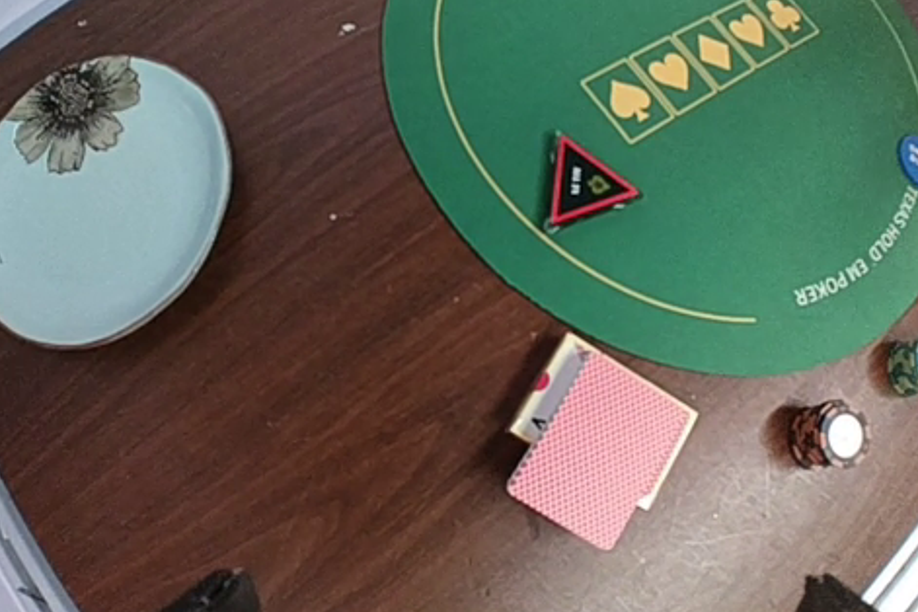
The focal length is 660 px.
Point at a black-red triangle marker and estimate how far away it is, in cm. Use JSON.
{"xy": [587, 188], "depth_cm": 40.2}
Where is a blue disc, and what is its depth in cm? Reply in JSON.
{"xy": [917, 154], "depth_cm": 46.5}
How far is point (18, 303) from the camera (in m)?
0.327
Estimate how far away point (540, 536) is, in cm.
35.4
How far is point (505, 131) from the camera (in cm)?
41.6
